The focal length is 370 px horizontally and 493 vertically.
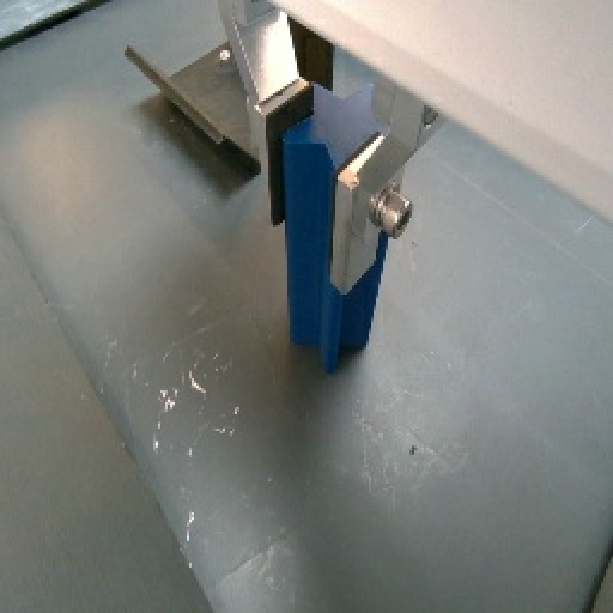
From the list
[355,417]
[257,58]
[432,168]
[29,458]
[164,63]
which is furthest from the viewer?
[164,63]

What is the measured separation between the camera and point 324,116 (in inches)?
5.47

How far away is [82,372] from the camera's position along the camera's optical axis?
188 mm

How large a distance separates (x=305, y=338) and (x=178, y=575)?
101 mm

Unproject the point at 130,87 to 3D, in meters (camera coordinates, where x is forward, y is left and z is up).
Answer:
(0.323, 0.147, 0.143)

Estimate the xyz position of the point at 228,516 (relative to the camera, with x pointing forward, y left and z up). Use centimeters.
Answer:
(16.9, 3.2, -7.2)

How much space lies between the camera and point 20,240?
246 mm

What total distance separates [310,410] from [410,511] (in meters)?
0.058

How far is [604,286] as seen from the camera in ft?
0.728

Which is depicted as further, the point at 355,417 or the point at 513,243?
the point at 513,243

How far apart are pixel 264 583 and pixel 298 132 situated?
0.452 ft

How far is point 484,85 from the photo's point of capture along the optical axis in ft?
0.212

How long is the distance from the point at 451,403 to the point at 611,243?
5.77 inches

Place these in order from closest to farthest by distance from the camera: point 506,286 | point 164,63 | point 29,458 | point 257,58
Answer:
1. point 257,58
2. point 29,458
3. point 506,286
4. point 164,63

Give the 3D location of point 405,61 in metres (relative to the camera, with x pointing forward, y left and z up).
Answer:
(0.074, -0.021, 0.037)

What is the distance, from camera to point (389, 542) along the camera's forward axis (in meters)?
0.163

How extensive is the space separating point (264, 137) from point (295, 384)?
10.1 centimetres

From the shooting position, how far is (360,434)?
18.5cm

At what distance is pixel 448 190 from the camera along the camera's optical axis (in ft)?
0.853

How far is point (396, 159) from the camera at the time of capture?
109 mm

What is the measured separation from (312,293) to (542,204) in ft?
0.595

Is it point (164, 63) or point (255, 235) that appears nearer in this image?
point (255, 235)

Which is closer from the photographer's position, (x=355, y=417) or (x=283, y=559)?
(x=283, y=559)
